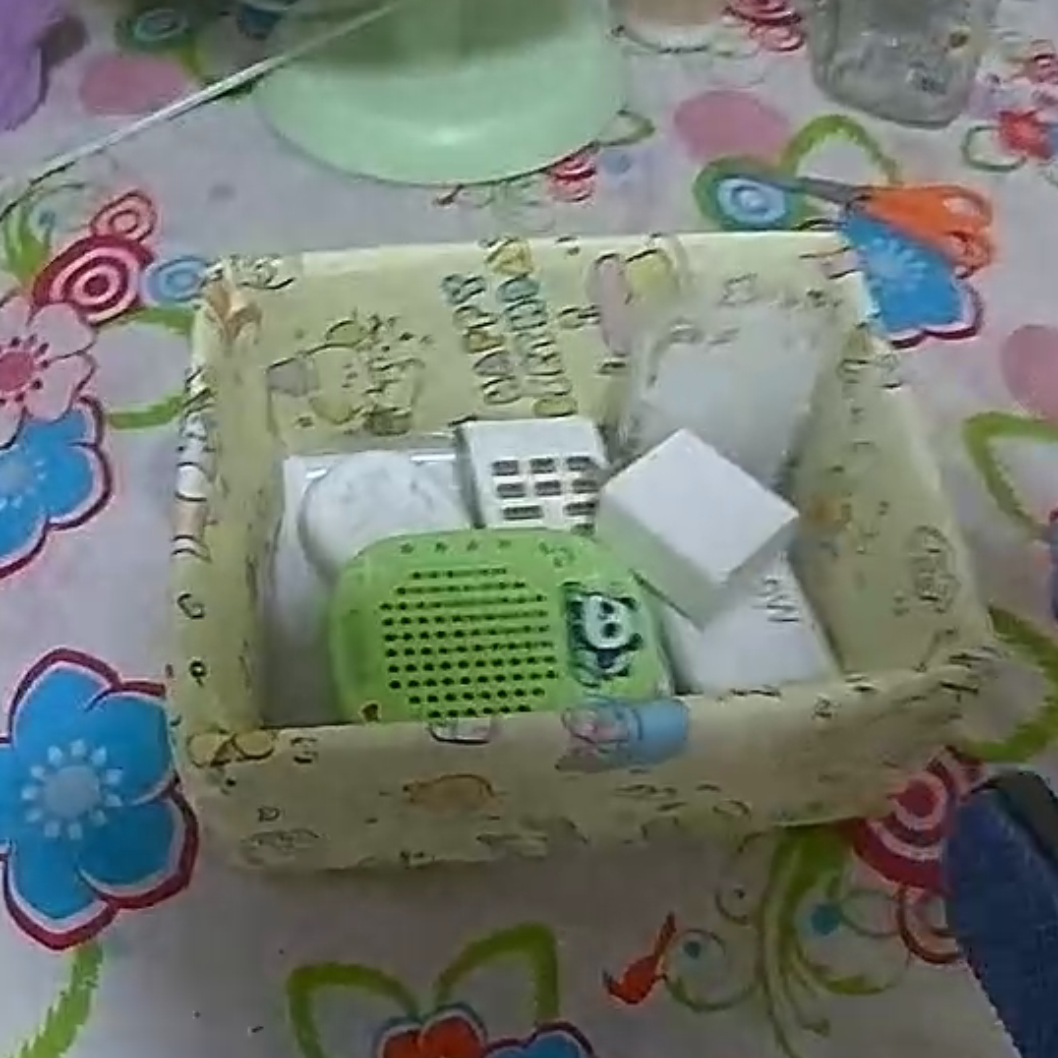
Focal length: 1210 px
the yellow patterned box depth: 372 mm
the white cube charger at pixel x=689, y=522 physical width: 48 mm
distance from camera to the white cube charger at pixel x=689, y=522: 334 mm
